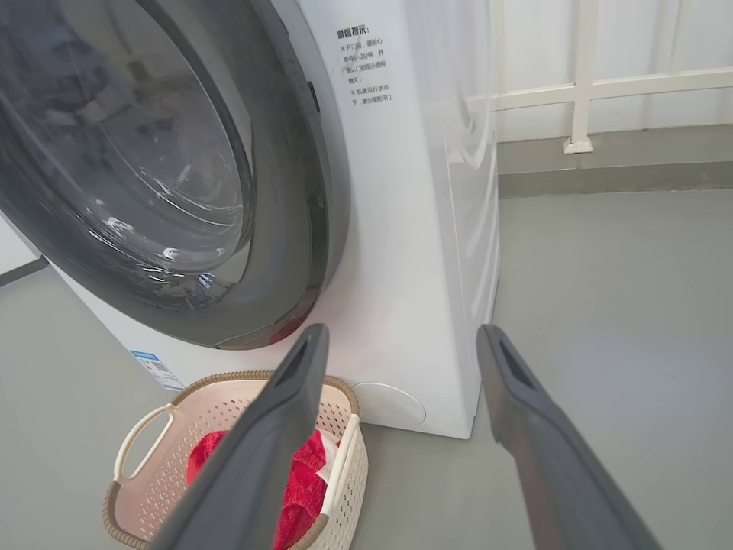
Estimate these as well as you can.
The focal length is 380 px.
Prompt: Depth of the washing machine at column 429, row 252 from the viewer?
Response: 30.1 centimeters

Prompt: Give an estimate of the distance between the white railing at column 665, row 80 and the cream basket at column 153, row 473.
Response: 119.2 centimeters

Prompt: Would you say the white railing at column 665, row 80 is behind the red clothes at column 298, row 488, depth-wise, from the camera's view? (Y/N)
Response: Y

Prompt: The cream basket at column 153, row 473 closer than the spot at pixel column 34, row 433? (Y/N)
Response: Y

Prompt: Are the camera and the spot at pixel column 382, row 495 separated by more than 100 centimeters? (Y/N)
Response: N

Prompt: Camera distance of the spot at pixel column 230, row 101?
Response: 25.1 centimeters

